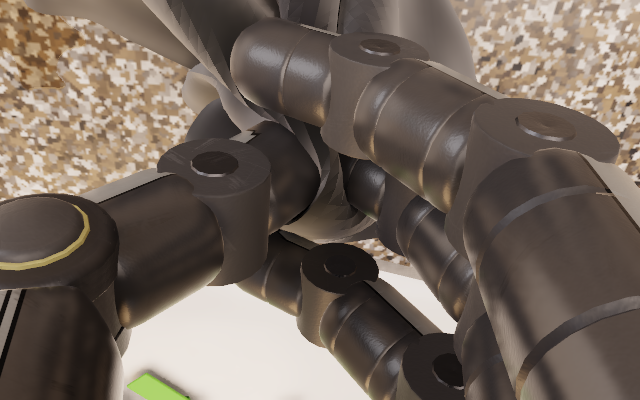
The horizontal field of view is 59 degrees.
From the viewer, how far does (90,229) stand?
0.10m

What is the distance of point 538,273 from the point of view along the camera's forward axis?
0.07 m

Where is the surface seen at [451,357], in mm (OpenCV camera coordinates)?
(30, 36, 128)

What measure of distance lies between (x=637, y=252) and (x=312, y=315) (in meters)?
0.10

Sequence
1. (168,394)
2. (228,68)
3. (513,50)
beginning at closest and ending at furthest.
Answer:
1. (228,68)
2. (513,50)
3. (168,394)

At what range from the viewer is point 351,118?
0.12 m

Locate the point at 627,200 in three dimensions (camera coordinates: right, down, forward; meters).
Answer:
(0.040, 0.000, 0.074)

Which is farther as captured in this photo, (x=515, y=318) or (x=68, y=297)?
(x=68, y=297)

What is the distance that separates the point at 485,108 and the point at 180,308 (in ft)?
1.10

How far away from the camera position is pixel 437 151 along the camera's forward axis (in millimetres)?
97

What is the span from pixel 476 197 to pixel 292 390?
39.1 cm

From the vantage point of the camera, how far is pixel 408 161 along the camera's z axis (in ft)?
0.34

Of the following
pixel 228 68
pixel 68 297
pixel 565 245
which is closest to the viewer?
pixel 565 245

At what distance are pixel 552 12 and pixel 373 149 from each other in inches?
9.45

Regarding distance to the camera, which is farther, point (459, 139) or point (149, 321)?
point (149, 321)

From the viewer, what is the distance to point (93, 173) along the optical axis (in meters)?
0.35

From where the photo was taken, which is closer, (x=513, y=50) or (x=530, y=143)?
(x=530, y=143)

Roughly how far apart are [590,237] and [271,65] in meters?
0.08

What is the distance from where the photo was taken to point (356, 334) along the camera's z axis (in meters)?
0.14

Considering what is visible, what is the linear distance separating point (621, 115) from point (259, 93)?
0.29 m

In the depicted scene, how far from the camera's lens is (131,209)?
0.361ft

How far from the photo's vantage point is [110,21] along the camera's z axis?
0.29 metres

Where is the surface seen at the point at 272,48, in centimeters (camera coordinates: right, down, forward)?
(-1.0, -3.3, 12.3)
